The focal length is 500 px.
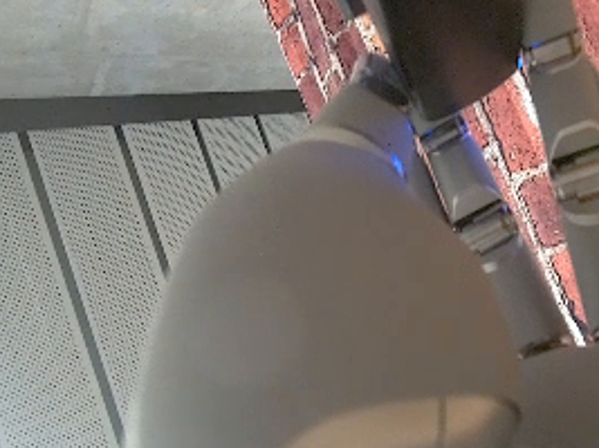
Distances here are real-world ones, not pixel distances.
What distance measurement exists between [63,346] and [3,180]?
1.235ft

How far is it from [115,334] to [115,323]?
0.025 metres

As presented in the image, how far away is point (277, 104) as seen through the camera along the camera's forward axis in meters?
1.804

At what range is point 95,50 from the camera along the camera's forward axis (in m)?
1.356

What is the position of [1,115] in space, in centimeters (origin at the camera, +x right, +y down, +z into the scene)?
(-65.4, -23.2, 143.0)

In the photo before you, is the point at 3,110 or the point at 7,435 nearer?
the point at 7,435

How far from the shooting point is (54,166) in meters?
1.439

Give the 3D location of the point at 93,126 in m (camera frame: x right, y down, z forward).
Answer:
(-0.497, -0.230, 1.514)

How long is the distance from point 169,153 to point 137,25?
13.67 inches

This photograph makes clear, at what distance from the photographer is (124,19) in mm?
1281

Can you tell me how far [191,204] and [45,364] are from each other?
0.483m

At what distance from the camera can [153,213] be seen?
1.490 meters

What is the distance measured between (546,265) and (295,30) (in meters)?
0.585

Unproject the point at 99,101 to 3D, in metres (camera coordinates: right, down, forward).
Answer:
(-0.492, -0.296, 1.546)

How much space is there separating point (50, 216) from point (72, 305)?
8.12 inches

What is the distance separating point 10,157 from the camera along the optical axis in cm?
140.6

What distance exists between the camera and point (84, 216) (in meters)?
1.420

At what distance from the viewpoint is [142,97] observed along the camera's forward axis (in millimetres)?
1601

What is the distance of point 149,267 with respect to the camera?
1.435 meters
